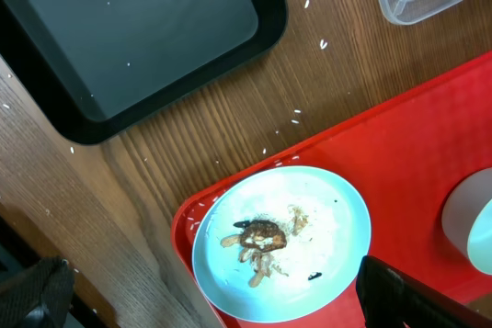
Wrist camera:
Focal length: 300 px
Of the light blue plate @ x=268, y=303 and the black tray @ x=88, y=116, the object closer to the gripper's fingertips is the black tray.
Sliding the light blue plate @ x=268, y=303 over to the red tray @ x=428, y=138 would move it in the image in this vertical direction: up.
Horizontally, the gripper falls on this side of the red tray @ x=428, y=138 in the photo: left
